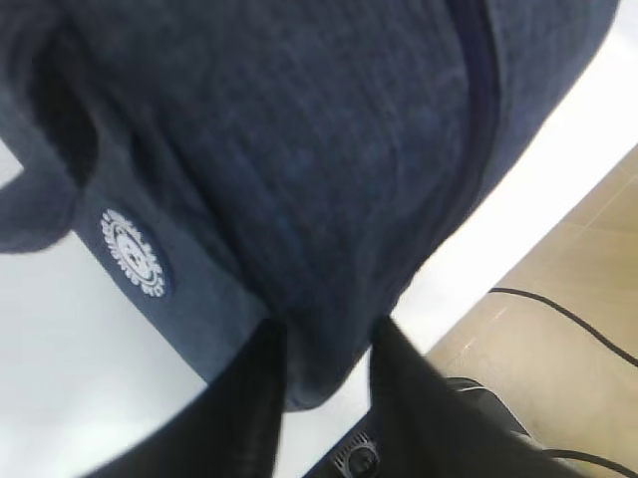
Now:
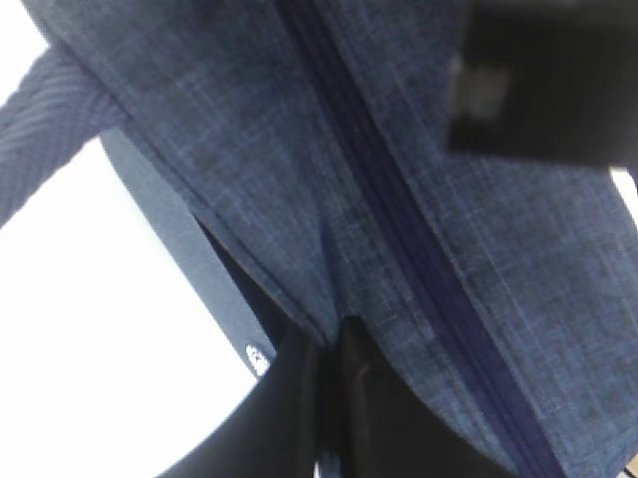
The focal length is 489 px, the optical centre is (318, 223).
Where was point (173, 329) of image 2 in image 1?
[6, 289]
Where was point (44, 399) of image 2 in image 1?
out of view
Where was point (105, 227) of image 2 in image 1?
out of view
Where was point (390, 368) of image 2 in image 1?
on the gripper
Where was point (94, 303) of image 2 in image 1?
out of view
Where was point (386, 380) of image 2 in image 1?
on the gripper
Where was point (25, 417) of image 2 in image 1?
out of view
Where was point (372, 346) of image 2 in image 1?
on the gripper
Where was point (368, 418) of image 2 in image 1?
on the gripper
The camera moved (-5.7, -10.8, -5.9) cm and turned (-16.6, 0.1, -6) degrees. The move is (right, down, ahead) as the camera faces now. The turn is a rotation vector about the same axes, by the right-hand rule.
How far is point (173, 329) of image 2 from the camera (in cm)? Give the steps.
In image 1: (6, 289)
Lens distortion: small
Without the rotation = (6, 289) rotated by (16.6, -0.1, 6) degrees = (3, 113)
Shift in y = 113 - 329 = -216 px
Pixels from centre = 113 - 223 = -110 px
Depth = (focal length * move down - pixels from centre * move ahead) / shift = (489 * (-10.8) - (-110) * (-5.9)) / (-216) = (-5281.2 - 649) / (-216) = -5930.2 / (-216) = 27.5 cm
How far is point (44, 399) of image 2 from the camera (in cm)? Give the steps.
In image 1: out of view, so can't triangulate
Depth by eye: about 26.1 cm
